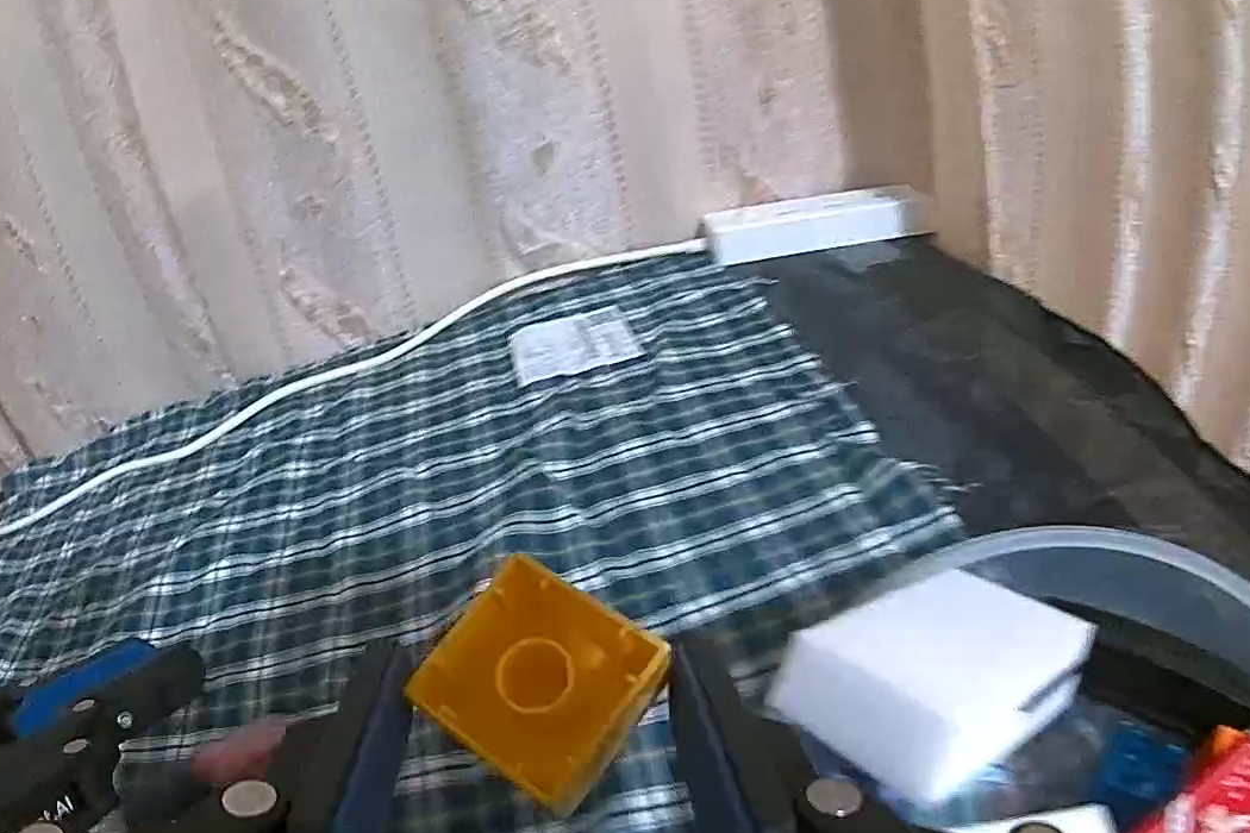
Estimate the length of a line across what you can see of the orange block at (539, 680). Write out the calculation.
True size ≈ 3.0 cm
Endpoints: (482, 759), (597, 601)
Size in pixels = √((597 - 482)² + (759 - 601)²) = 195 px
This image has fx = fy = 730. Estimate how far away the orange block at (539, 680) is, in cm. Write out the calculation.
Depth = focal length · true size / size in pixels = 730 · 3.0 / 195 = 11.2 cm
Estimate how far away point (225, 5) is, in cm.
37.9
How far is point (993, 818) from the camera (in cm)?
15.6
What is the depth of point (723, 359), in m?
0.421
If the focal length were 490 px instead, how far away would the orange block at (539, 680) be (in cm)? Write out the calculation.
Depth = focal length · true size / size in pixels = 490 · 3.0 / 195 = 7.5 cm
